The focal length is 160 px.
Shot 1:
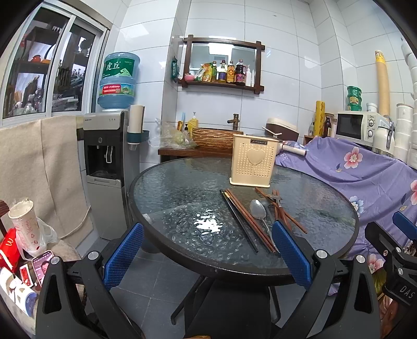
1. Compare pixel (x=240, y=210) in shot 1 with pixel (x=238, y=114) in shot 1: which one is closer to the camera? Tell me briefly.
Looks like pixel (x=240, y=210) in shot 1.
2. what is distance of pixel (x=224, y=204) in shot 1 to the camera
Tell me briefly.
Around 0.376 m.
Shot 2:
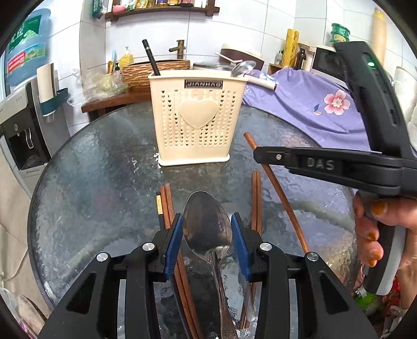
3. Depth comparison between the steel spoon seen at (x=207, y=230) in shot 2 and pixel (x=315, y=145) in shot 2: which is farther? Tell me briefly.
Pixel (x=315, y=145) in shot 2, by depth.
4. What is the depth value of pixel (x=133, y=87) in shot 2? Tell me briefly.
Estimated at 0.671 m.
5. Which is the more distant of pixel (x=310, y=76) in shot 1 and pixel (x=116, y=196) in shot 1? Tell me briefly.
Pixel (x=310, y=76) in shot 1, by depth.
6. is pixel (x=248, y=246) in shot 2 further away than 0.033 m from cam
yes
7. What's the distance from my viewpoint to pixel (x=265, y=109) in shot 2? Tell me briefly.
Close to 0.731 m.
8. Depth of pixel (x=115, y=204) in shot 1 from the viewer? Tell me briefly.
Maybe 0.912 m.
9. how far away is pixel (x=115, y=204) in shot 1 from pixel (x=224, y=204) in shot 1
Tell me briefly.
roughly 0.851 m
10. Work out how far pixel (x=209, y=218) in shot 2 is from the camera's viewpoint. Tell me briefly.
About 0.116 m.
